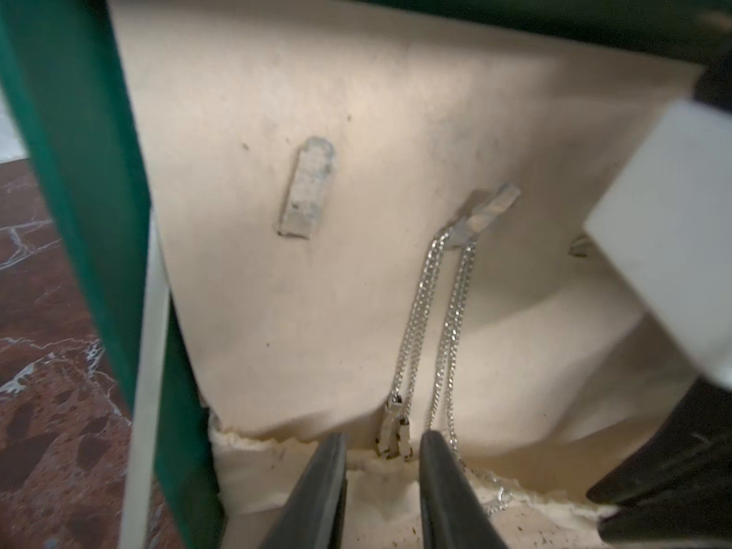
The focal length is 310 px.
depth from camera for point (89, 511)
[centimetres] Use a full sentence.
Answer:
The camera is separated from point (89, 511) by 16.0 cm.
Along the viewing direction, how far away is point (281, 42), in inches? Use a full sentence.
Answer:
Point (281, 42) appears at a camera distance of 2.6 in.
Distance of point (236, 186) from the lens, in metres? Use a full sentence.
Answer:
In this image, the depth of point (236, 186) is roughly 0.079 m.
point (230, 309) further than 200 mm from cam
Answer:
No.
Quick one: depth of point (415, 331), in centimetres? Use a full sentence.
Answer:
The distance between the lens and point (415, 331) is 10.5 cm.
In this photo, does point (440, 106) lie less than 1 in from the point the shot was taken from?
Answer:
No.
